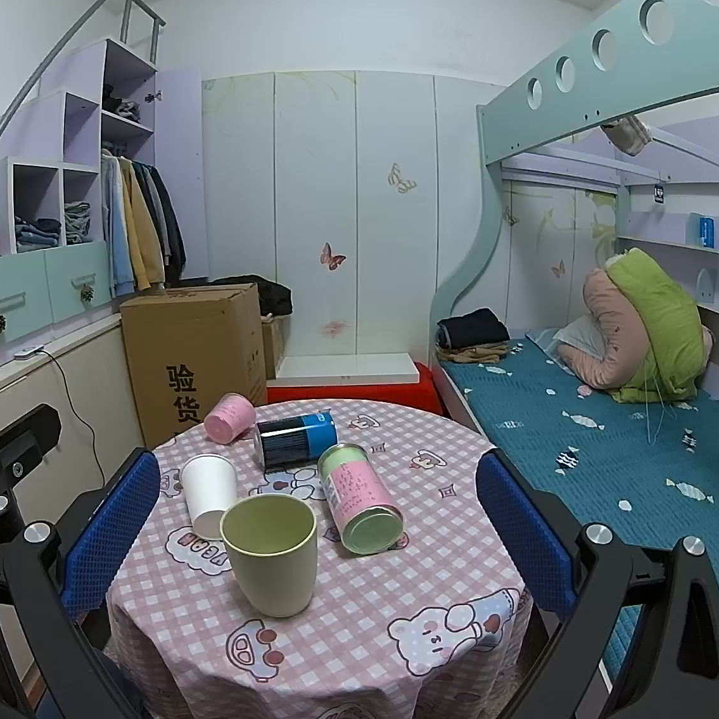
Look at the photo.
**To blur out the pink cup @ column 230, row 415 for privacy, which half of the image can stay sharp, right or left?**
right

**Does the pink cup @ column 230, row 415 lie within pixel columns 0 to width / 2?**
yes

**For an observer way out past the pink cup @ column 230, row 415 and the white paper cup @ column 208, row 494, facing the camera, which would be the background object, the pink cup @ column 230, row 415 or the white paper cup @ column 208, row 494?**
the white paper cup

